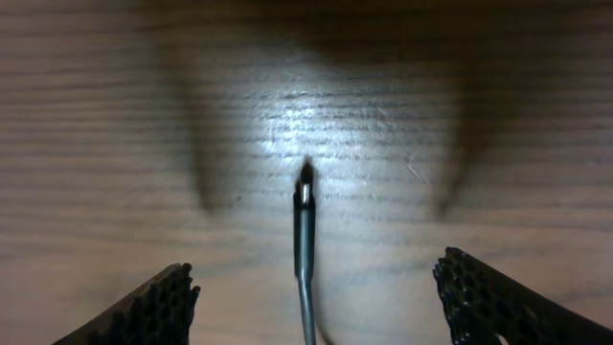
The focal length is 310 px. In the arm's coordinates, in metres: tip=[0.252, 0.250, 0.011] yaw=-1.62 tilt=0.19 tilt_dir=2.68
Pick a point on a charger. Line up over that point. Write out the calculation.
Charger: at (306, 251)
Spot straight below the gripper: (307, 240)
Error right in the image: about -0.001 m
Error up in the image: about -0.005 m
Image right, in the arm's axes = (cos(yaw), sin(yaw)) = (cos(-1.62), sin(-1.62)) = (-0.049, -0.999)
Image up, in the arm's axes = (-sin(yaw), cos(yaw)) = (0.999, -0.049)
Move = error right * image right + error up * image up = -0.001 * (-0.049, -0.999) + (-0.005) * (0.999, -0.049) = (-0.005, 0.001) m
New position = tip + move = (0.252, 0.250) + (-0.005, 0.001) = (0.247, 0.251) m
Distance to move = sqrt((-0.005)^2 + 0.001^2) = 0.005 m
Lined up already (within 0.02 m)? 0.005 < 0.02, so yes
